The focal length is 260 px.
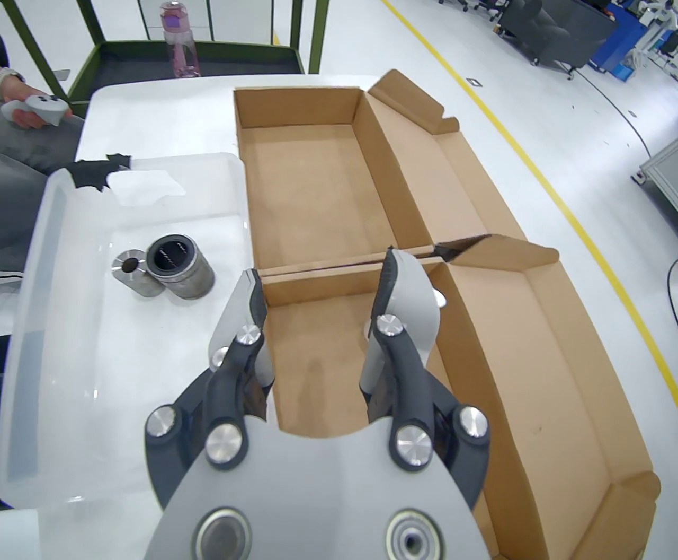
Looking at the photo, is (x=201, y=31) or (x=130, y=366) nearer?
(x=130, y=366)

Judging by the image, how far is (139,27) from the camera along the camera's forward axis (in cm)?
166.8

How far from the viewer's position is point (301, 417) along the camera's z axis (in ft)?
0.89

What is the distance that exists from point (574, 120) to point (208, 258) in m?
3.22

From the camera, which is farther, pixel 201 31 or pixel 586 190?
pixel 586 190

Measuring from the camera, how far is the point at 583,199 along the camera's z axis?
154.2cm

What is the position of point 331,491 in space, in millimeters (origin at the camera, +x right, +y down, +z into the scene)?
(0, 46, 50)

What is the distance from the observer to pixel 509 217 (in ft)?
1.49

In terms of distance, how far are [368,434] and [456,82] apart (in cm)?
257.2

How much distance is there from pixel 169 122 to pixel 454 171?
0.54 metres

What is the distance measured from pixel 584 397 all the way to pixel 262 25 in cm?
225.5

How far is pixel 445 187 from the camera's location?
418 mm

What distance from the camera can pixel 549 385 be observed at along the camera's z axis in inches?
11.41

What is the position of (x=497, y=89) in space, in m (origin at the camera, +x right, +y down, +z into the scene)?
(1.400, -1.504, 1.989)

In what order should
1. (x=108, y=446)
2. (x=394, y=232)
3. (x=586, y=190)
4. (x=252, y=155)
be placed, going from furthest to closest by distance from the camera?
1. (x=586, y=190)
2. (x=252, y=155)
3. (x=394, y=232)
4. (x=108, y=446)

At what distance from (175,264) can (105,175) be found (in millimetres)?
120

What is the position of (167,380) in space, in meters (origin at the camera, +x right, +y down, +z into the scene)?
(-0.178, 0.121, 0.270)

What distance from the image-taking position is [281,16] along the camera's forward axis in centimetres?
201.5

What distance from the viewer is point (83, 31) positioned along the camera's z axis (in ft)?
5.15

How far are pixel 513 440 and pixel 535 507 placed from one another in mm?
59

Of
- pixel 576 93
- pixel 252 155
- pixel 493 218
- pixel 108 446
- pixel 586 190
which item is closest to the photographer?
pixel 108 446

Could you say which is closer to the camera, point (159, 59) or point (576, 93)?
point (159, 59)

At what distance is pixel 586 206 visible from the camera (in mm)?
1517
